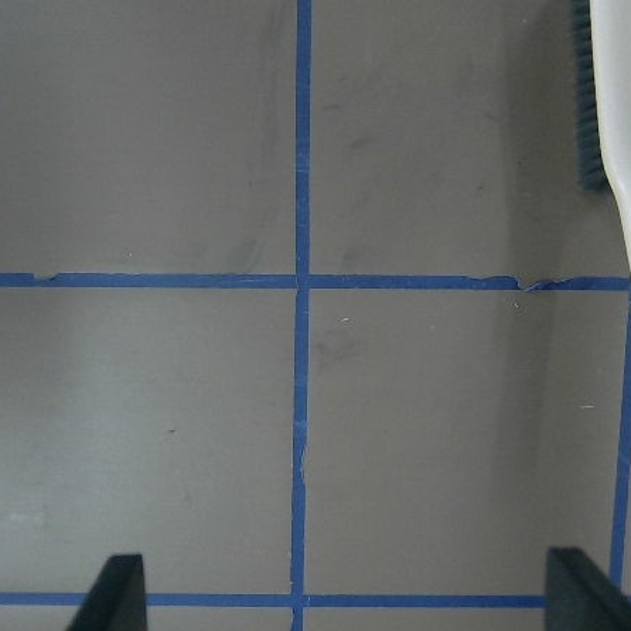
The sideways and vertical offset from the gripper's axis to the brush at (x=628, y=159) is 0.20 metres right and 0.14 metres up.
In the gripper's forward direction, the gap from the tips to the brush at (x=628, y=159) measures 0.26 metres.
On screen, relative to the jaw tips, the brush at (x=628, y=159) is higher.
